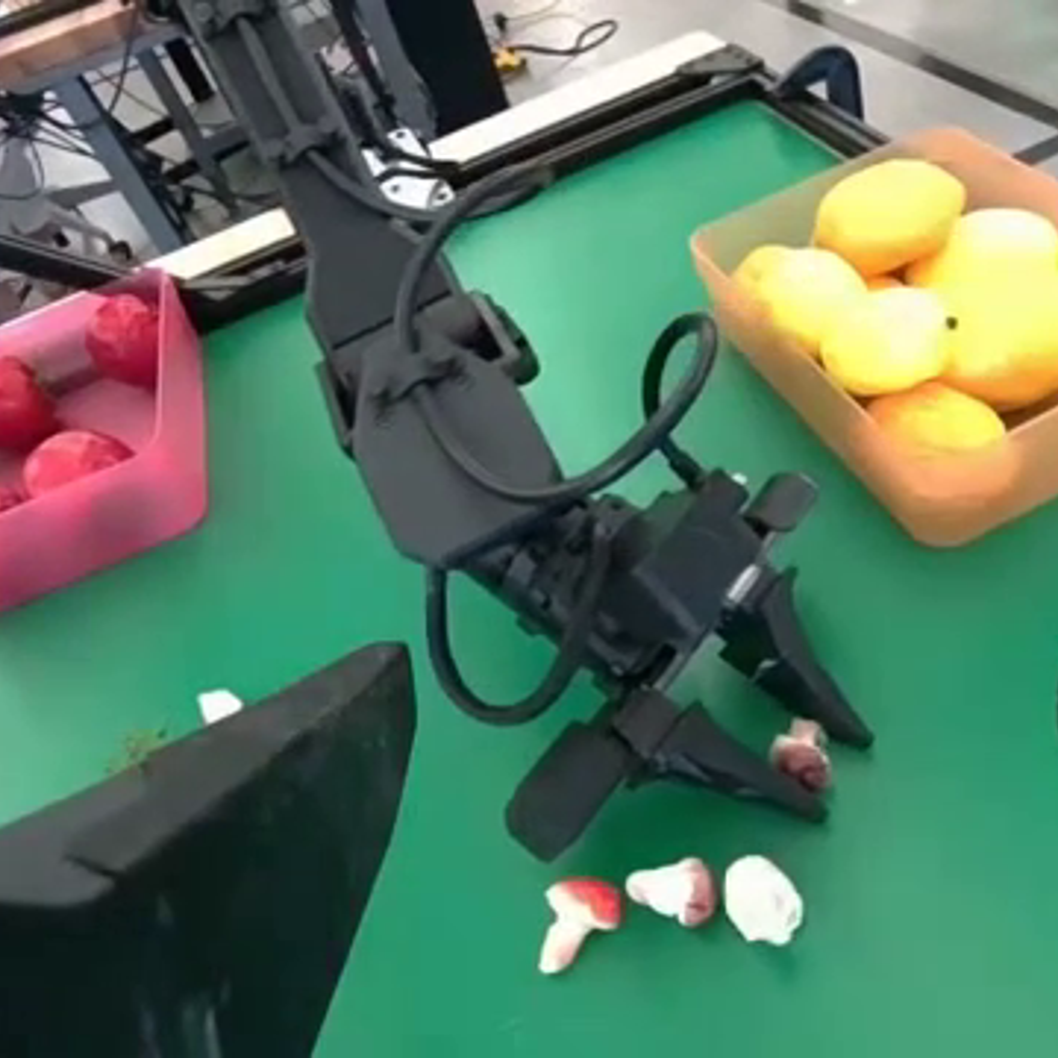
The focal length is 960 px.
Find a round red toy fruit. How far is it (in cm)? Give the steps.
Position in the image: (121, 327)
Opposite edges: (121, 295), (121, 380)
Size in the image = 380 - 295 = 85 px
Actual size ≈ 6.4 cm
Depth = focal length * actual size / size in the image = 960 * 6.4 / 85 = 72.3 cm
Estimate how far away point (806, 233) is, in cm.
58.7
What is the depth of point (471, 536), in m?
0.32
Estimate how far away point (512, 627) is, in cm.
48.7
